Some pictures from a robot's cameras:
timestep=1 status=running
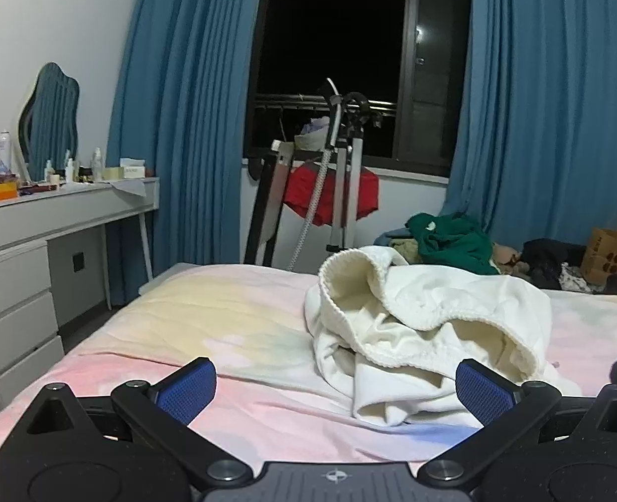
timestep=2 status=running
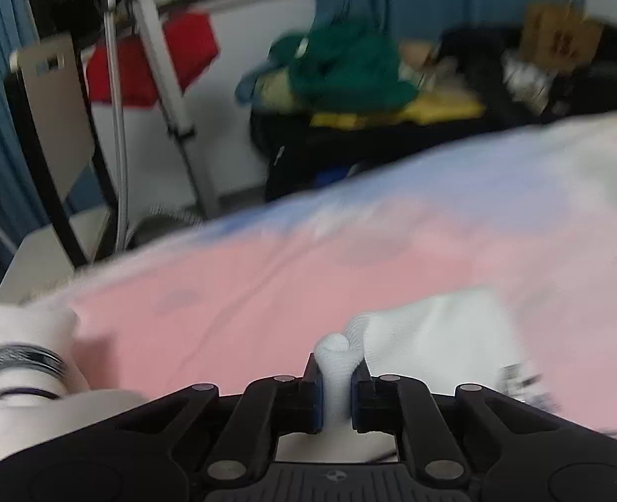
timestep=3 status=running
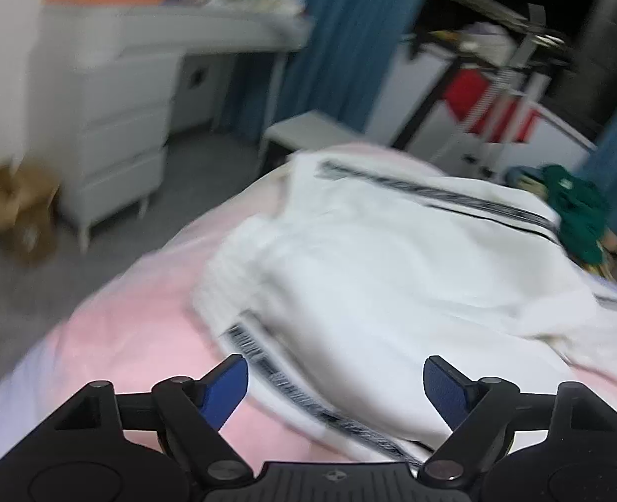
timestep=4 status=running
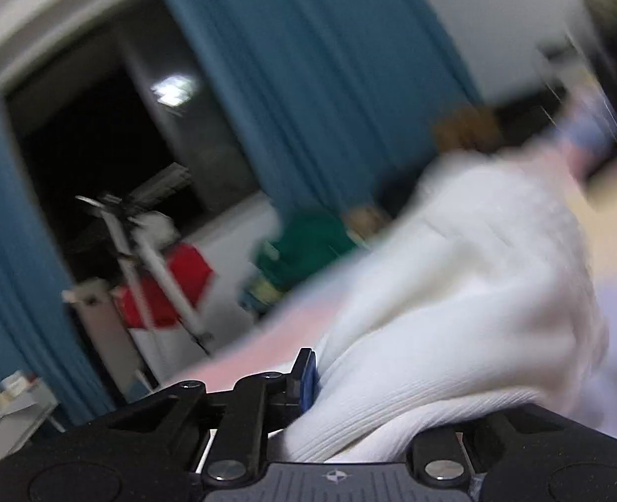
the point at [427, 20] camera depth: 5.7 ft.
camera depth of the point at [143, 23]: 5.6 ft.
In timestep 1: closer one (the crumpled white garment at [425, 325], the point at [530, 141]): The crumpled white garment at [425, 325].
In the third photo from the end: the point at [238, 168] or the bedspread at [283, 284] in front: The bedspread at [283, 284].
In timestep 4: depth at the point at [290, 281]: 4.4 ft.
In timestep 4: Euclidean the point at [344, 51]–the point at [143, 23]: 3.9 ft.
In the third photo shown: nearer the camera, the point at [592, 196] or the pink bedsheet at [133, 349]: The pink bedsheet at [133, 349].
